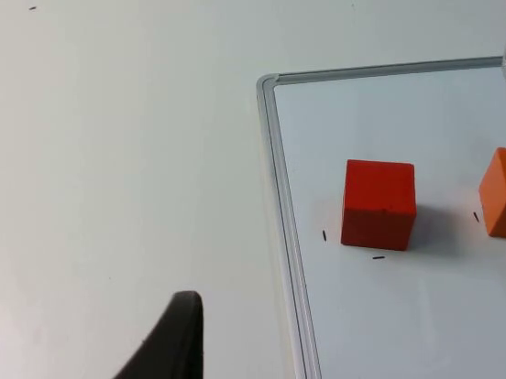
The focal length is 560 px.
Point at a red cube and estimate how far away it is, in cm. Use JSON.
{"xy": [379, 193], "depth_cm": 41.6}
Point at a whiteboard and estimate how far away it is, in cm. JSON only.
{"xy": [429, 310], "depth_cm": 40.9}
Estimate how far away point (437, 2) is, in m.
0.68
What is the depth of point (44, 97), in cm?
59.9
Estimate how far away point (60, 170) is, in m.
0.53
